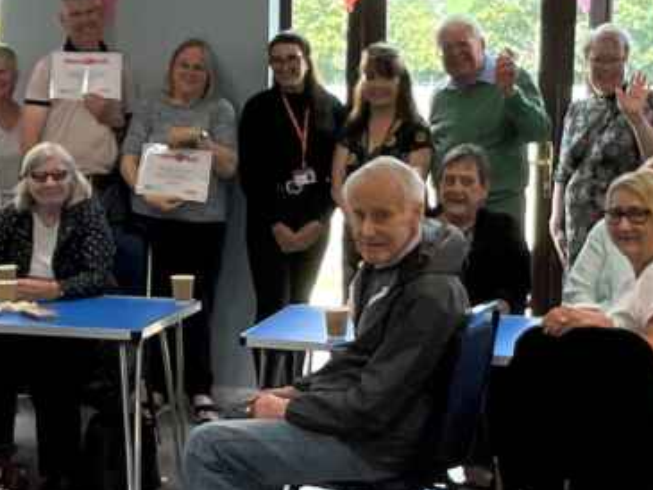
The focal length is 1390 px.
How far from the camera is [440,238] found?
3241 mm

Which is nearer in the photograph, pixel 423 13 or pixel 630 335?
pixel 630 335

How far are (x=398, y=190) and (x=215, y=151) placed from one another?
7.45 ft

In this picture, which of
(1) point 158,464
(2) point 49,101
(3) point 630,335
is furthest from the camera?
(2) point 49,101

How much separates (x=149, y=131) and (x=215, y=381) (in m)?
1.27

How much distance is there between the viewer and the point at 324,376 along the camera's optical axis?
3349 mm

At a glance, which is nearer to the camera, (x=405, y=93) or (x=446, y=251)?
(x=446, y=251)

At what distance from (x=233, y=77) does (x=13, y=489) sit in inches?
97.0

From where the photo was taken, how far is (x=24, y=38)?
6029 millimetres

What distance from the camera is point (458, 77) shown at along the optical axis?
16.9 ft

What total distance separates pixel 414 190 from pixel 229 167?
2.26 metres

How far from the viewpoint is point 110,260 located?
4.41 meters

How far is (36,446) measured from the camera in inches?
191

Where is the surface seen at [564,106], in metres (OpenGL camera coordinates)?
(0.96, 0.57, -5.87)

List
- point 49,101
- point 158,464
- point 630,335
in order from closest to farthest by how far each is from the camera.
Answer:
point 630,335, point 158,464, point 49,101

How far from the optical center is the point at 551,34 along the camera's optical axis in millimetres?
5836

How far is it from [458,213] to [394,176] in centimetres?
97

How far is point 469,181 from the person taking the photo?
4.14 meters

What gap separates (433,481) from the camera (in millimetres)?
3324

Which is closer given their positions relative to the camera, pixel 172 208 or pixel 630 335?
pixel 630 335

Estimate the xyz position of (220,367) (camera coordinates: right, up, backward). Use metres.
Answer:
(-0.47, -0.54, -6.11)

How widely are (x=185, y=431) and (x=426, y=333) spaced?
7.22 feet

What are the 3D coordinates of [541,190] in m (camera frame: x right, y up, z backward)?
(0.87, 0.23, -5.90)
